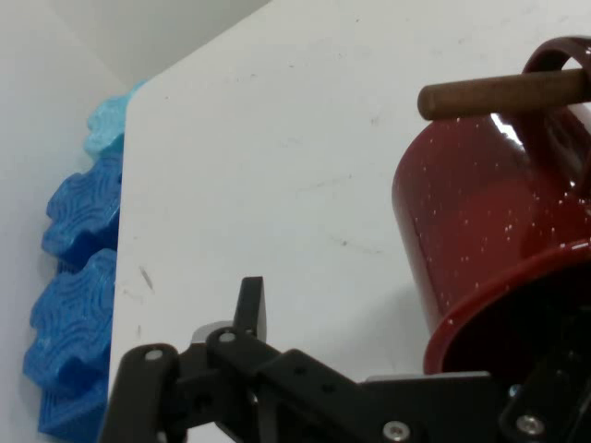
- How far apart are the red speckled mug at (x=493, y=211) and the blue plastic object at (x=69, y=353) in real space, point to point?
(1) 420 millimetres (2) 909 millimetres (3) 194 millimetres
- (1) 420 millimetres
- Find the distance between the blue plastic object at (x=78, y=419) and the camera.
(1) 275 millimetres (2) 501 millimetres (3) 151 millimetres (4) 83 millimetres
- (2) 501 millimetres
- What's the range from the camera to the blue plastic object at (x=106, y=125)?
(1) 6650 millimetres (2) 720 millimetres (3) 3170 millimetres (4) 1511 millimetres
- (2) 720 millimetres
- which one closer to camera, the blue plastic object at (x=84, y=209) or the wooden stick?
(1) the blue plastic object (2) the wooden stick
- (2) the wooden stick
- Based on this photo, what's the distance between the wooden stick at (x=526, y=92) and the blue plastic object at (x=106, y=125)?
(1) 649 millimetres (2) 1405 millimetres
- (1) 649 millimetres
